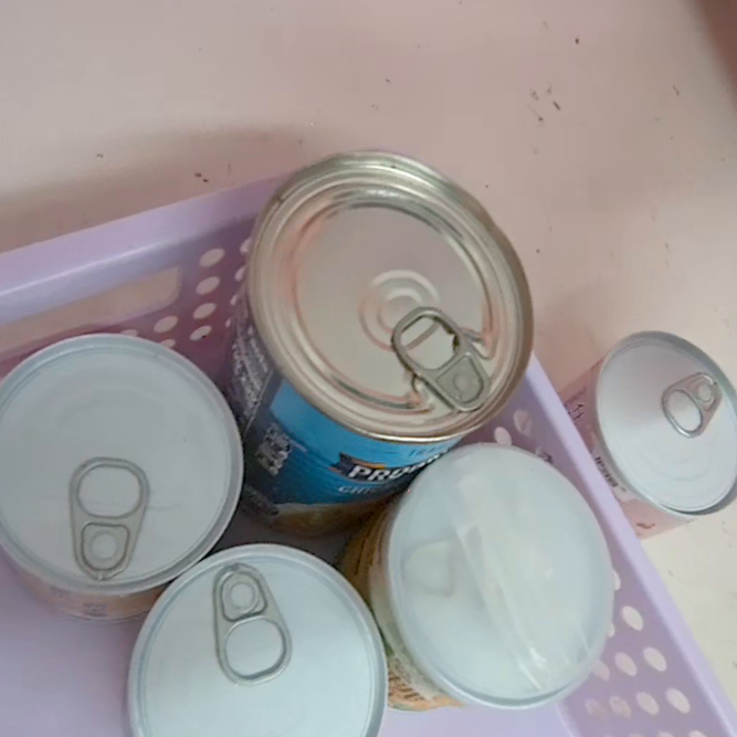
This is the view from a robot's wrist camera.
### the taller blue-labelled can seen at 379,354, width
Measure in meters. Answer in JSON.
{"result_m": 0.095}

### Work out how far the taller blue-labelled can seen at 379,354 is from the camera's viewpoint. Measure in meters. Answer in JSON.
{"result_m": 0.204}

